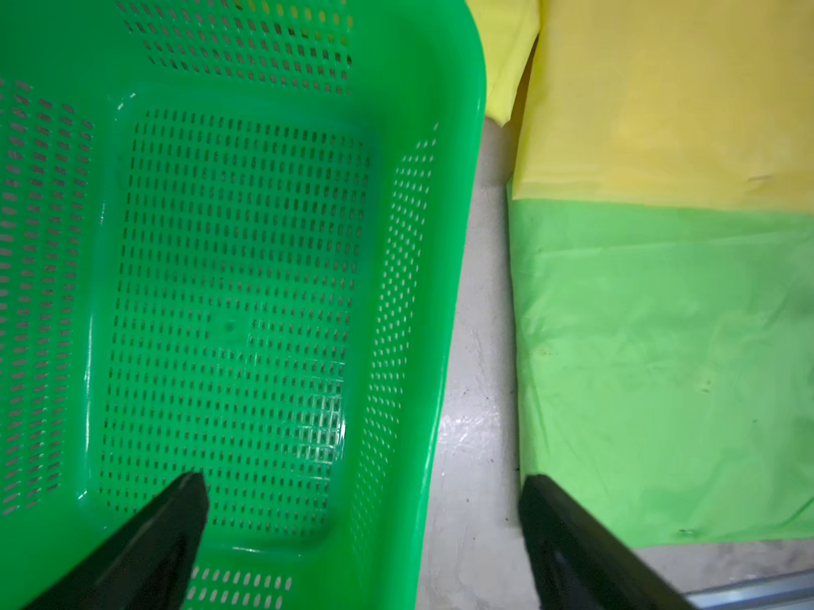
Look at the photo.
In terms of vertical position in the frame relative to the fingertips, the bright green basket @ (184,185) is further up.
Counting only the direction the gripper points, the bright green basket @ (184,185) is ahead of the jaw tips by 6.7 inches.
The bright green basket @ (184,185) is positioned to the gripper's left.
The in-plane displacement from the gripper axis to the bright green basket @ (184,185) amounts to 4.9 inches to the left and 1.9 inches up.
